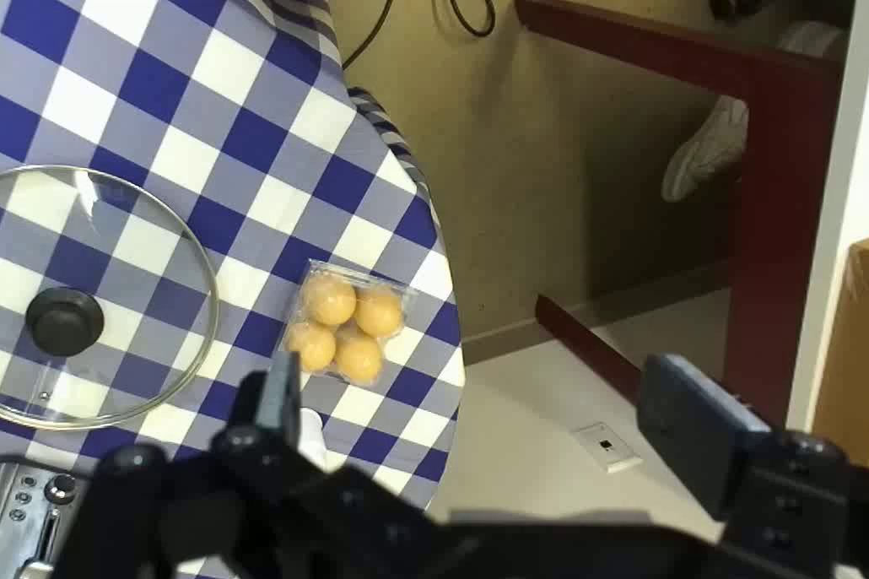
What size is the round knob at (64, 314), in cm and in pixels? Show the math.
Physical size ~ 5.5 cm
Opposite edges: (64, 288), (64, 355)
Apparent size = 355 - 288 = 67 px
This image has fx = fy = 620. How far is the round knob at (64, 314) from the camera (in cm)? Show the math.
Distance = focal length * physical size / apparent size = 620 * 5.5 / 67 = 50.9 cm
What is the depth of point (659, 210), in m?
1.54
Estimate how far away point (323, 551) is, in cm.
9.2
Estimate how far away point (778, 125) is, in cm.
74.8
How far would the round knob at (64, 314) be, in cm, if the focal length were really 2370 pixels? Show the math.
Distance = focal length * physical size / apparent size = 2370 * 5.5 / 67 = 194.6 cm
